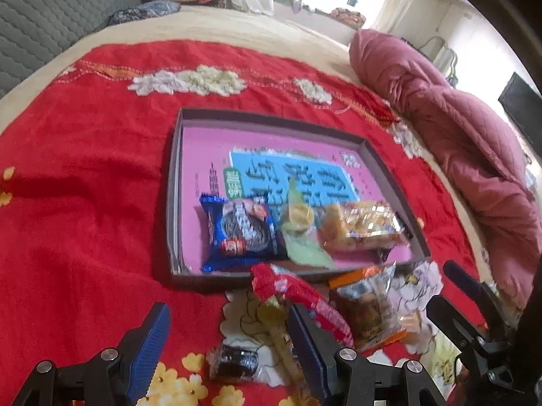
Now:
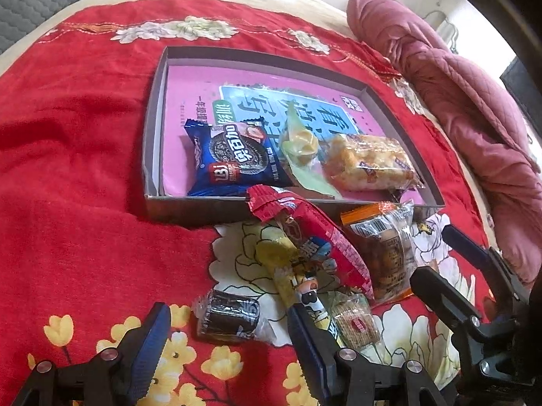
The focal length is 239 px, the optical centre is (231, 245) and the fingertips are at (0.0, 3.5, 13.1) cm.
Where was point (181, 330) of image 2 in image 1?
[196, 373]
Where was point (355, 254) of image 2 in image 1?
[337, 316]
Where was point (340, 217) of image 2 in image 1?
[328, 282]
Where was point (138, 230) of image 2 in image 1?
[163, 295]
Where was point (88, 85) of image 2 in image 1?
[111, 145]
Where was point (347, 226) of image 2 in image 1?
[334, 290]
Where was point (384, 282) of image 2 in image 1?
[364, 335]
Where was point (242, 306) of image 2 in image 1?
[245, 357]
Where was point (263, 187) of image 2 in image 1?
[264, 268]
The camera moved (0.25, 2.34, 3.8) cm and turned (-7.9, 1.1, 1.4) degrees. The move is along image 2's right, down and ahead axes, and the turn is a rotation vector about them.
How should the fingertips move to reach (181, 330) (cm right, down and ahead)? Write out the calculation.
In image 1: (196, 373)
Lens distortion: noticeable, but triangulation still works here
With the camera's turn undone = (196, 373) rotated by (7.9, -1.1, -1.4) degrees = (196, 334)
Disparity in x = 196 − 181 = 15 px
Pixels from centre = 196 − 231 = -35 px
Depth = (focal length × move right − pixels from centre × move ahead) / disparity = (239 × 0.25 − (-35) × 3.8) / 15 = (59.75 − (-133)) / 15 = 192.75 / 15 = 12.8 cm
Right of the camera ≈ -2.9 cm
Down from the camera ≈ 4.9 cm
Offset = (right, down, depth) − fingertips = (-2.9, 4.9, 12.8) − (0.0, 3.5, 13.1) = (-2.9, 1.4, -0.3) cm
If I closed now, would that point be between the fingertips? maybe
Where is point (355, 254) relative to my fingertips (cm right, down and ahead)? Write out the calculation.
In image 1: (337, 316)
Lens distortion: noticeable, but triangulation still works here
With the camera's turn undone = (337, 316) rotated by (7.9, -1.1, -1.4) degrees = (330, 278)
Disparity in x = 330 − 355 = -25 px
Pixels from centre = 330 − 231 = 99 px
Depth = (focal length × move right − pixels from centre × move ahead) / disparity = (239 × 0.25 − 99 × 3.8) / (-25) = (59.75 − 376.2) / (-25) = -316.45 / (-25) = 12.7 cm
Right of the camera ≈ 7.3 cm
Down from the camera ≈ 0.5 cm
Offset = (right, down, depth) − fingertips = (7.3, 0.5, 12.7) − (0.0, 3.5, 13.1) = (7.3, -3.0, -0.4) cm
If I closed now, would that point be between the fingertips? no
